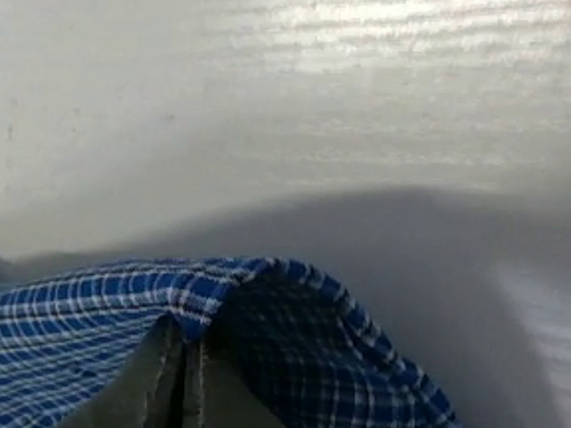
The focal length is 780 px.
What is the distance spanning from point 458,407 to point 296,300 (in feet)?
0.145

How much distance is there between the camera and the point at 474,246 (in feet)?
0.499

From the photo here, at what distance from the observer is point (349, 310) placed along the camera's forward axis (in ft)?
0.492

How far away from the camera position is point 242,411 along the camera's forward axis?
3.74 inches

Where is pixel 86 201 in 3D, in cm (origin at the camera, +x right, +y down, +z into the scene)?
(-5.5, -0.4, 21.2)

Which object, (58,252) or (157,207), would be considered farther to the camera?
(58,252)

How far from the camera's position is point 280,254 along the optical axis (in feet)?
0.589

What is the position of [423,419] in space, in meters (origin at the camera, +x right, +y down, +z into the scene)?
(0.027, 0.040, 0.155)

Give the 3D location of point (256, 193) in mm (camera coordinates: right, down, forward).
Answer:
(-7, -5, 178)

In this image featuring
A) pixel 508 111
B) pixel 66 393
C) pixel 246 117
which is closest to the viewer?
pixel 508 111

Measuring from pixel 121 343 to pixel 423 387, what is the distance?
0.067m

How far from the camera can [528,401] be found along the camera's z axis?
15.6 centimetres

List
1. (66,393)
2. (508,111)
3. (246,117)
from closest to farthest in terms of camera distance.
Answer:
(508,111), (246,117), (66,393)

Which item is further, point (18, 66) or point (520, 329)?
point (18, 66)

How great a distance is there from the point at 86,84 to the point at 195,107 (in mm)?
36

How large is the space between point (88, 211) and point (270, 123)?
0.069 m

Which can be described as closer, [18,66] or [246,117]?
[246,117]

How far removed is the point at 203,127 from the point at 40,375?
0.262 feet

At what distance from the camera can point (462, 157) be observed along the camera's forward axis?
0.486ft

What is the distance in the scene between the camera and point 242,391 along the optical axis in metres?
0.103

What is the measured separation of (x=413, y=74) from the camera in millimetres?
148

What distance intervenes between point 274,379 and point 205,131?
0.059 m

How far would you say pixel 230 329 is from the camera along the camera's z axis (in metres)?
0.156
